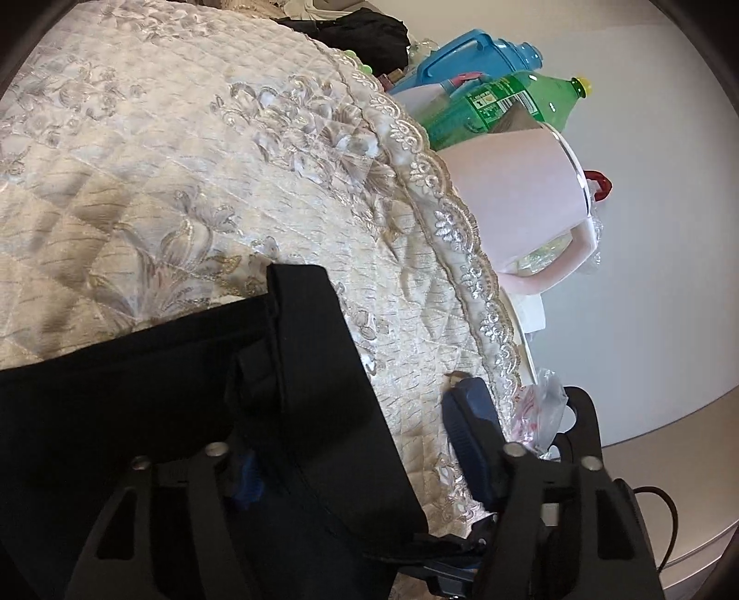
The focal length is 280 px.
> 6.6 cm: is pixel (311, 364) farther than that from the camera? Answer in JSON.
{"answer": true}
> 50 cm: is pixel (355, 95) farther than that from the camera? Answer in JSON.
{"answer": false}
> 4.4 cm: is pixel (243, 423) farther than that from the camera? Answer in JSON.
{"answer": true}
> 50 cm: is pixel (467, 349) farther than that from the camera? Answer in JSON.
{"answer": false}
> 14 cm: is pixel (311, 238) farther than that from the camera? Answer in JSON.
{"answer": true}
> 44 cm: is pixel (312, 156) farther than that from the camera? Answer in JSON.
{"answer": false}
